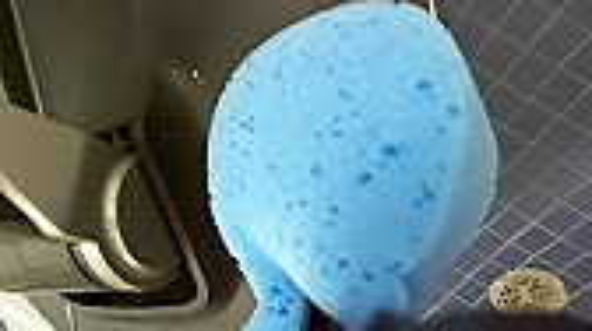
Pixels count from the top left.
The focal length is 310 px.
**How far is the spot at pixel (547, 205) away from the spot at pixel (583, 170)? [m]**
0.075

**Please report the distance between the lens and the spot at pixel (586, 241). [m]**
0.531

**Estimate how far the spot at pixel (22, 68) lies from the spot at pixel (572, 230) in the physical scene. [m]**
0.842

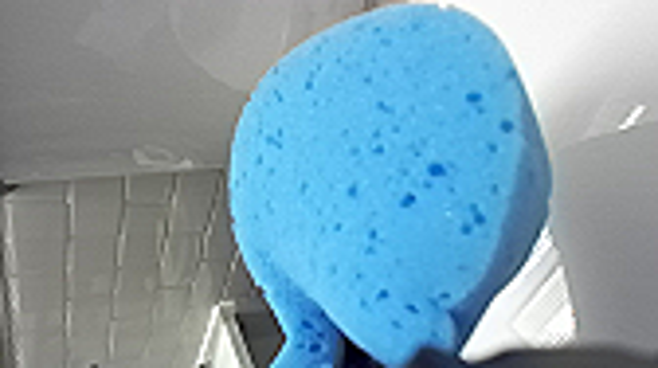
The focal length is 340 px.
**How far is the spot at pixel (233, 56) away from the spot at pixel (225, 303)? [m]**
0.713

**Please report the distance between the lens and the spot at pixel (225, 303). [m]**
0.899

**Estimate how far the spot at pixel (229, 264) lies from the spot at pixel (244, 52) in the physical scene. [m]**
0.582

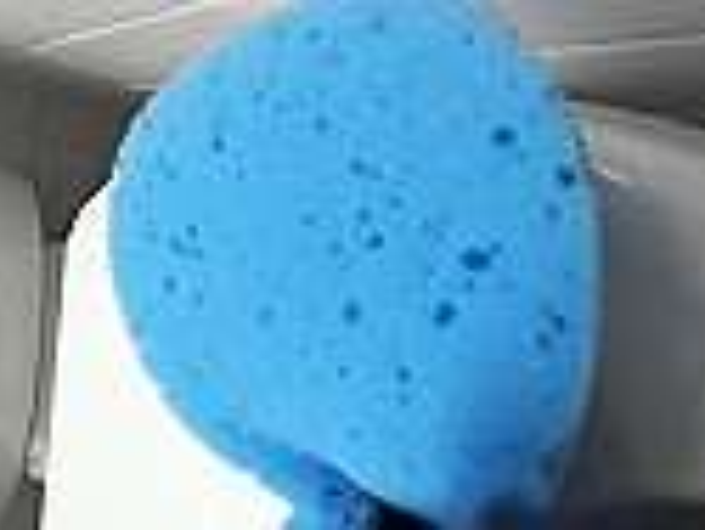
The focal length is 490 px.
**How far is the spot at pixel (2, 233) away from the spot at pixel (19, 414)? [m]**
0.157

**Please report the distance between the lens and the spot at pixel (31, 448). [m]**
0.437

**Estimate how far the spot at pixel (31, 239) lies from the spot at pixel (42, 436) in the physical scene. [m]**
0.178

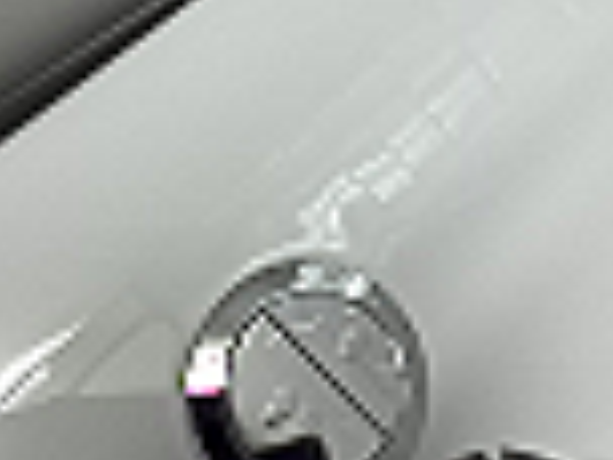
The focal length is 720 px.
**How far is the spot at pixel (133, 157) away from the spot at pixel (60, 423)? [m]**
0.062

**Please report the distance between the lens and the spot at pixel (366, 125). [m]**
0.200

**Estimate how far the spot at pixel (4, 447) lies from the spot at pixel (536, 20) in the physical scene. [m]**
0.192

